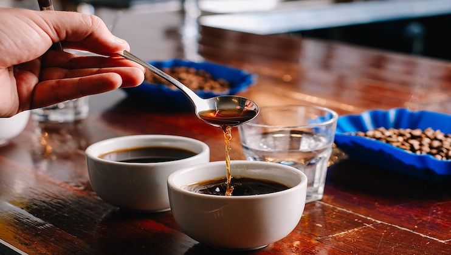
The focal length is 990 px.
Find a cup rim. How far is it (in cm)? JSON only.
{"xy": [240, 197], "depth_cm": 70.5}
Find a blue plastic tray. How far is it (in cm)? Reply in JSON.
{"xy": [179, 96], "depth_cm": 110.8}
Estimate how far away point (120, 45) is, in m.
0.848
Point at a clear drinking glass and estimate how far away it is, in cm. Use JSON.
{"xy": [293, 140], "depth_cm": 84.4}
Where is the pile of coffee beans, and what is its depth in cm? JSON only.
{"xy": [190, 79], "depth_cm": 115.2}
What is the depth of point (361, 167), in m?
0.923
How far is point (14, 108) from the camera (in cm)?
85.9
